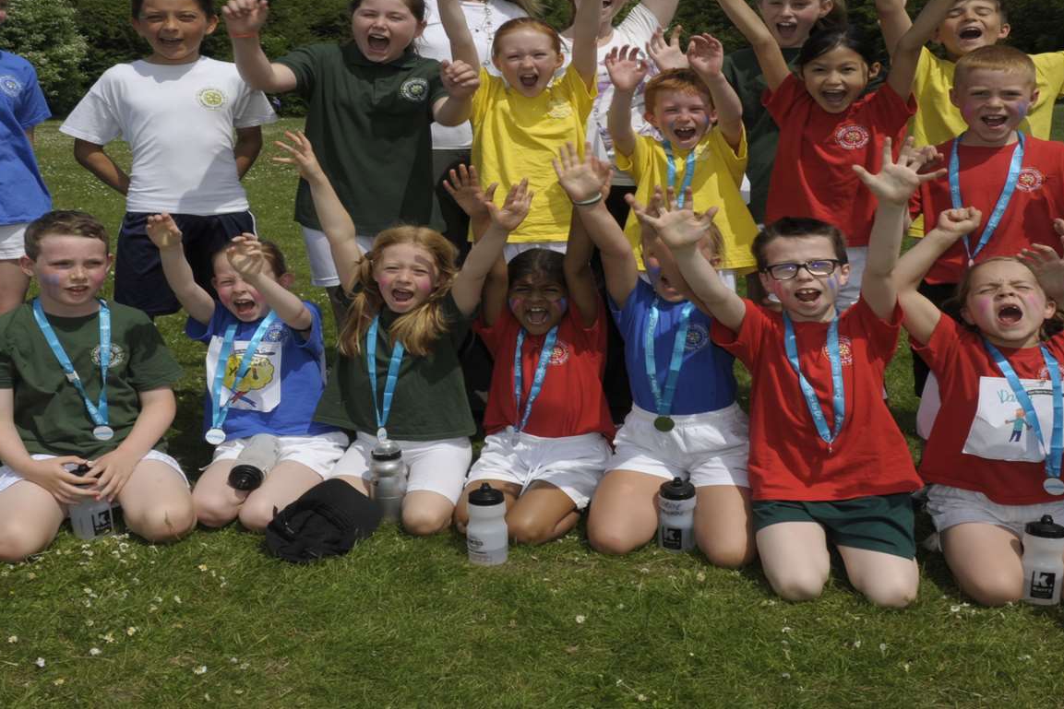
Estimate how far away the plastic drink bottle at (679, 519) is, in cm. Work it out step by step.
Edges: (678, 477), (676, 551)
True size ≈ 32.4 cm
Apparent size = √((678 − 676)² + (551 − 477)²) = 74 px
Focal length ≈ 1120 px
Depth = focal length × true size ÷ apparent size = 1120 × 32.4 ÷ 74 = 490.4 cm
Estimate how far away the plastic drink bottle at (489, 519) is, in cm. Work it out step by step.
Edges: (485, 483), (488, 566)
True size ≈ 35.5 cm
Apparent size = √((488 − 485)² + (566 − 483)²) = 83 px
Depth = focal length × true size ÷ apparent size = 1120 × 35.5 ÷ 83 = 479.0 cm
